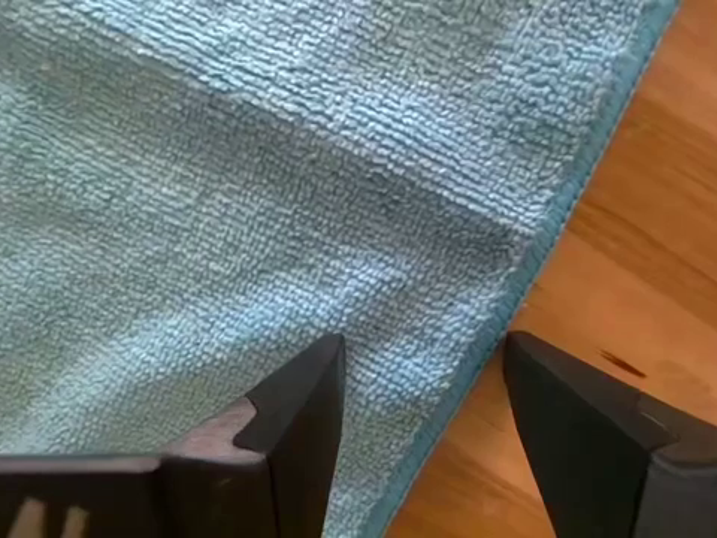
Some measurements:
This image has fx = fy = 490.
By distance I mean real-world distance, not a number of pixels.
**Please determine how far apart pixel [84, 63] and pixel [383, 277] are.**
82 millimetres

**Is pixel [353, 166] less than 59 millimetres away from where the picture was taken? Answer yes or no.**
no

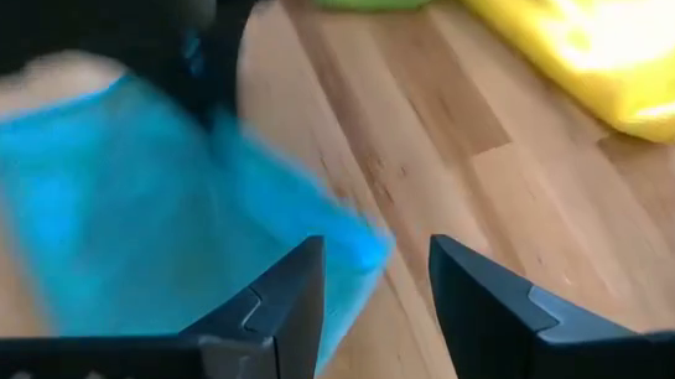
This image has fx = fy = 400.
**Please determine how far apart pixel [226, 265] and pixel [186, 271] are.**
20 millimetres

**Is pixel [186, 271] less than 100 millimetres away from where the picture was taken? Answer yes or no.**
no

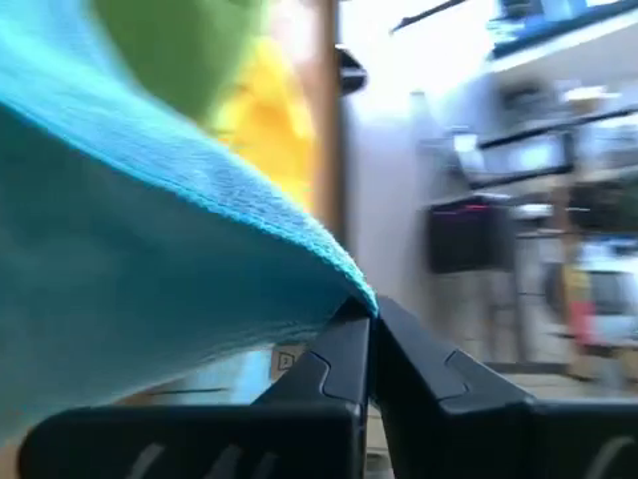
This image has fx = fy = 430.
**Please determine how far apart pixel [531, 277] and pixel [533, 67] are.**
1771 millimetres

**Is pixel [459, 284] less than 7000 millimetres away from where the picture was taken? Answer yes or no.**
yes

